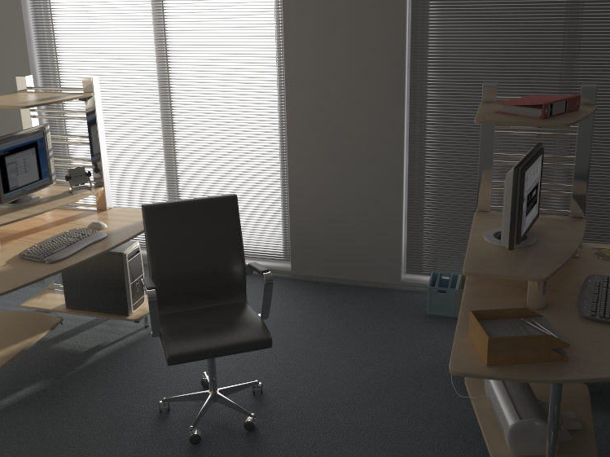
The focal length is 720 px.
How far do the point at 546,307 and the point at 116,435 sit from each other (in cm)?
211

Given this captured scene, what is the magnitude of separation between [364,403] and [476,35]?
2327 millimetres

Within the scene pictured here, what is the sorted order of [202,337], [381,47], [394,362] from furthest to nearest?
[381,47]
[394,362]
[202,337]

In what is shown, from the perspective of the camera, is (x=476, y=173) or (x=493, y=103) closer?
(x=493, y=103)

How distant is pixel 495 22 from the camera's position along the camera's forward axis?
14.4 ft

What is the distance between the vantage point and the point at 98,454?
3.42 meters

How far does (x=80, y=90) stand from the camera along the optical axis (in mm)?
4323

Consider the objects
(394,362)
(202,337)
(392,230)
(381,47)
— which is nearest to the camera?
(202,337)

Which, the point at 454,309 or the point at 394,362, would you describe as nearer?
the point at 394,362

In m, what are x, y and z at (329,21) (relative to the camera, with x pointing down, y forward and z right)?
(-1.33, 4.59, 0.16)

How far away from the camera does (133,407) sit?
3.78 metres

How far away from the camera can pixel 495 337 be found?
2.65 m

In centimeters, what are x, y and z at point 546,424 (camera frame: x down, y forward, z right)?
(76, 286, 94)

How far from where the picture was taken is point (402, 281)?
506cm

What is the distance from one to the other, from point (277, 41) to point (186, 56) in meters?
0.68

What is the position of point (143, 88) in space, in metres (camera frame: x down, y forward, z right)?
(-1.04, 5.33, -1.20)

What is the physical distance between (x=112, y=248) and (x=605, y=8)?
3.14m

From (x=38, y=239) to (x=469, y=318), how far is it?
248 centimetres

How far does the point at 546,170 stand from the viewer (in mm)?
4595

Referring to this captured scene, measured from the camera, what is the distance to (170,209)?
3.60m

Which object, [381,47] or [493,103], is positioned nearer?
[493,103]

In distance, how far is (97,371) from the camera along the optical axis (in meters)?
4.13

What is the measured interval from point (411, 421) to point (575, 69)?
2.33m
